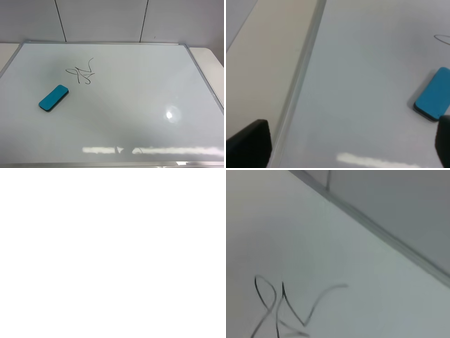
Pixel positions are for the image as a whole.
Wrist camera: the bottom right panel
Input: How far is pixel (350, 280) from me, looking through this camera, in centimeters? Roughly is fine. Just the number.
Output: 67
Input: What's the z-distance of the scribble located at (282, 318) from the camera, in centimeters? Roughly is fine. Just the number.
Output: 62
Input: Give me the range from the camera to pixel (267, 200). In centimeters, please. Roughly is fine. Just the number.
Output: 75
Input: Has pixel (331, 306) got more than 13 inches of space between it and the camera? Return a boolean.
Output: true
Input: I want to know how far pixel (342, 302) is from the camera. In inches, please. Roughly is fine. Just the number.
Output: 25
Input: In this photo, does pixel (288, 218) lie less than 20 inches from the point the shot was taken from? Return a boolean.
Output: false
